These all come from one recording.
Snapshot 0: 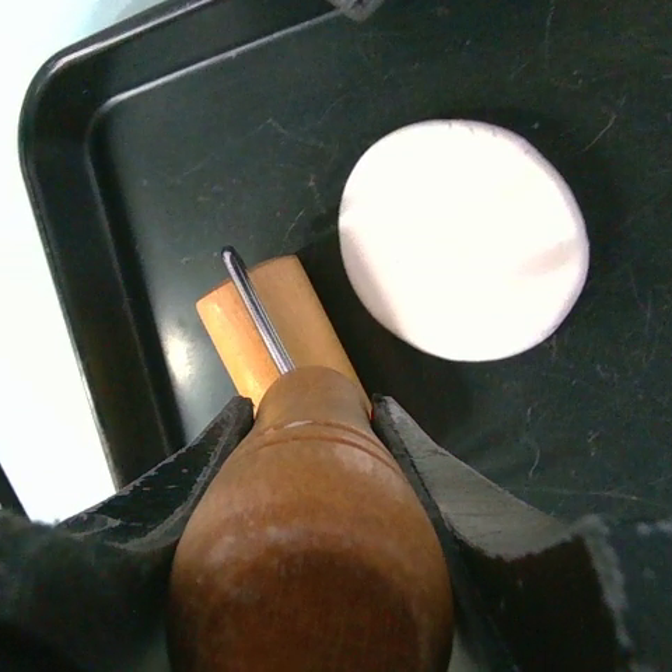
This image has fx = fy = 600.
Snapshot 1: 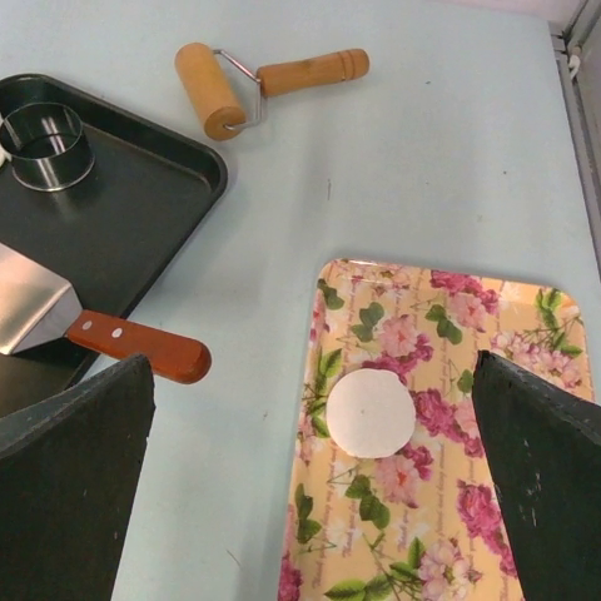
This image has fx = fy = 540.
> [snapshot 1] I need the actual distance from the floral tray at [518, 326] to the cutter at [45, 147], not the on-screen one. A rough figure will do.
441 mm.
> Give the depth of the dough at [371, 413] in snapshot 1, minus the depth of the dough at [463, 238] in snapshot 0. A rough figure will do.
189 mm.
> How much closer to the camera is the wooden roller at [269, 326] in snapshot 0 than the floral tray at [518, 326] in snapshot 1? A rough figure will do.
255 mm.
